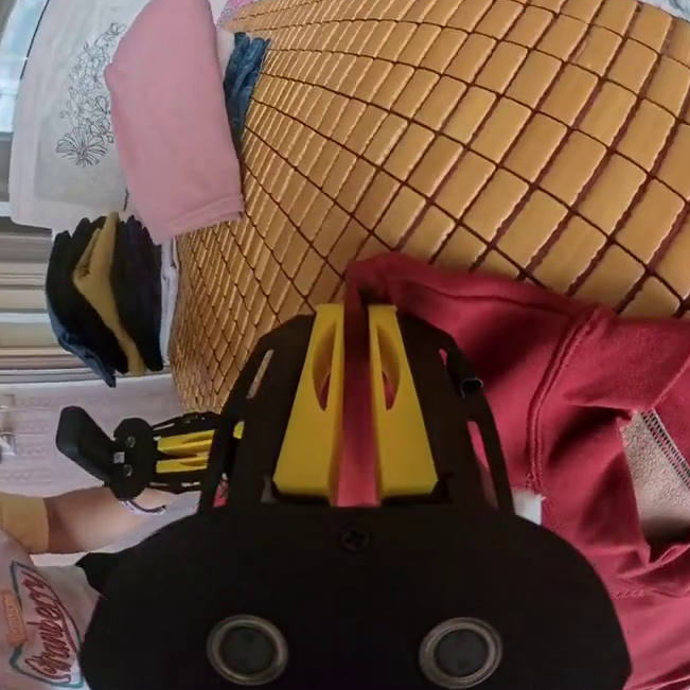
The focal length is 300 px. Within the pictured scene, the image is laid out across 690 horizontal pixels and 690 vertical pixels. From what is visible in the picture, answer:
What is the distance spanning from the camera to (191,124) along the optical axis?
26.3cm

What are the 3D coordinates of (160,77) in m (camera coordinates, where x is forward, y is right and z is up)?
(0.231, -0.242, 0.322)

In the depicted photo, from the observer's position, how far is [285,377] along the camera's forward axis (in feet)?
0.285

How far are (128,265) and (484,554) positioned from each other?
0.664m

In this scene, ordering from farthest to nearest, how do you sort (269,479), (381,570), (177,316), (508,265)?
(177,316)
(508,265)
(269,479)
(381,570)

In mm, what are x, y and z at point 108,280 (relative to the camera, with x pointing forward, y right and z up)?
(468, -466, 110)

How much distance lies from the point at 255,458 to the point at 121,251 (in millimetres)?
625

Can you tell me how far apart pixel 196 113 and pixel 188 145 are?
1.59 inches

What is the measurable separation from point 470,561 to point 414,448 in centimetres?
3.0

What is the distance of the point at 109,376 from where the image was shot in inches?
22.42

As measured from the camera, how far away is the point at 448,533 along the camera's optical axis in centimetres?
4.8

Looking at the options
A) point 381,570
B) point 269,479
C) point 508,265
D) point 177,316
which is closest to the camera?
point 381,570

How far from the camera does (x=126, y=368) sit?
60.4 centimetres

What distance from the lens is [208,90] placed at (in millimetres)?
239

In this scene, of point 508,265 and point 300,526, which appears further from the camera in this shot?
point 508,265

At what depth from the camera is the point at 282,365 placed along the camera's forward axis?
9.1 cm

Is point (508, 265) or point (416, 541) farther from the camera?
point (508, 265)

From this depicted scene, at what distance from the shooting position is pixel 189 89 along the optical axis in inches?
9.40

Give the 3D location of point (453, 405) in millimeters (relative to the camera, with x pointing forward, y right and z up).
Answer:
(77, 29, -17)

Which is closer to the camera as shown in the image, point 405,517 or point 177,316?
point 405,517

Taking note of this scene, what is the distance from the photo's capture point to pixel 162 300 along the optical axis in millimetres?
566
